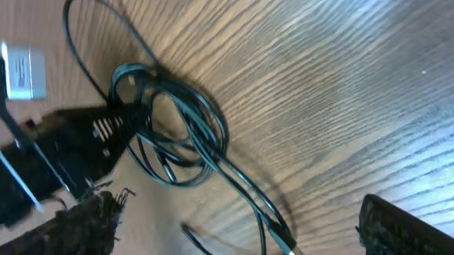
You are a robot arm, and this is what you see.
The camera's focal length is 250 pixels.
**To make space for a caption beside the silver-tipped plug at pixel (283, 242), away from the coil at pixel (176, 133), should the image be padded on the right or left edge?**
Right

**If the silver-tipped plug at pixel (283, 242) is pushed straight away from the coil at pixel (176, 133), which way does the silver-tipped plug at pixel (283, 242) slide in the image, right or left?**
Right

